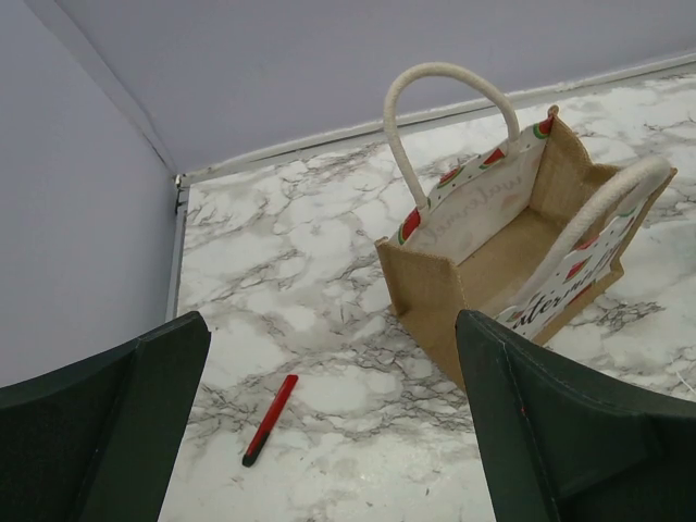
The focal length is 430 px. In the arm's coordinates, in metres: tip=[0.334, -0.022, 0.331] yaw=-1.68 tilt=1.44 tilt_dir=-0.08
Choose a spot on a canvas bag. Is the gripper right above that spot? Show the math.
Canvas bag: at (520, 234)
Spot straight below the gripper: (405, 456)
Gap right in the image ≈ 0.153 m
Gap up in the image ≈ 0.235 m
Image right, in the arm's axes = (cos(yaw), sin(yaw)) = (cos(-1.68), sin(-1.68)) = (-0.109, -0.994)
Image up, in the arm's axes = (-sin(yaw), cos(yaw)) = (0.994, -0.109)
Move = gap right * image right + gap up * image up = 0.153 * (-0.109, -0.994) + 0.235 * (0.994, -0.109) = (0.217, -0.178) m
Target = tip + move = (0.334, -0.022) + (0.217, -0.178) = (0.551, -0.200) m
Length of the move = sqrt(0.217^2 + (-0.178)^2) = 0.281 m
Lined up (within 0.02 m)? 0.281 >= 0.02, so no
